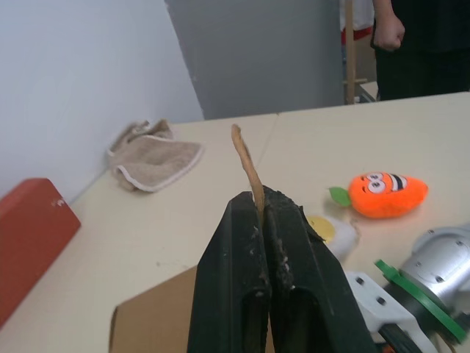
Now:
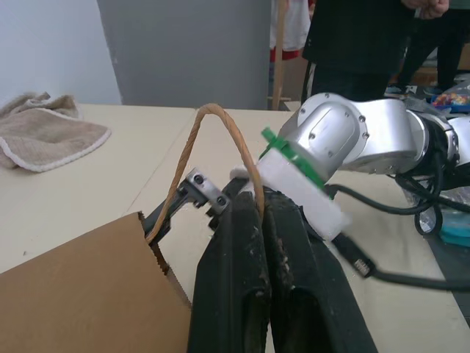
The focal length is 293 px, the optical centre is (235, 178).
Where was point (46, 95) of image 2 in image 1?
[146, 123]
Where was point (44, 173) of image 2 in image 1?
[156, 192]
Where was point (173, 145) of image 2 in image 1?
[262, 154]
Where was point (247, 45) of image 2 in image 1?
[317, 38]
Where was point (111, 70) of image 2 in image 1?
[192, 88]
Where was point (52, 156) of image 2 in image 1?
[160, 176]
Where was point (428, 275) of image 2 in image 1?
out of view
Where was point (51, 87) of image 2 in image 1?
[147, 114]
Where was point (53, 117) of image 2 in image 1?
[156, 141]
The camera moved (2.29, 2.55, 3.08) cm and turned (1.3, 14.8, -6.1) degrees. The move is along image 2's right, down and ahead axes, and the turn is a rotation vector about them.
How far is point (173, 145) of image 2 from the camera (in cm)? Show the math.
Match in image 1: (262, 154)
Lens distortion: small
Corrected for the turn = (262, 154) rotated by (-1.3, -14.8, 6.1) degrees = (188, 159)
Parallax in x = 188 - 173 = 15 px
Pixels from centre = 188 - 235 = -47 px
Depth = (focal length * move right - pixels from centre * move ahead) / parallax = (293 * 2.29 - (-47) * 3.08) / 15 = (670.97 - (-144.76)) / 15 = 815.73 / 15 = 54.4 cm
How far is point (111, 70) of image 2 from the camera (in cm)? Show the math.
Match in image 1: (192, 88)
Lens distortion: small
Corrected for the turn = (192, 88) rotated by (-1.3, -14.8, 6.1) degrees = (121, 81)
Parallax in y = 81 - 70 = 11 px
Pixels from centre = 81 - 178 = -97 px
Depth = (focal length * move down - pixels from centre * move ahead) / parallax = (293 * 2.55 - (-97) * 3.08) / 11 = (747.15 - (-298.76)) / 11 = 1045.91 / 11 = 95.1 cm
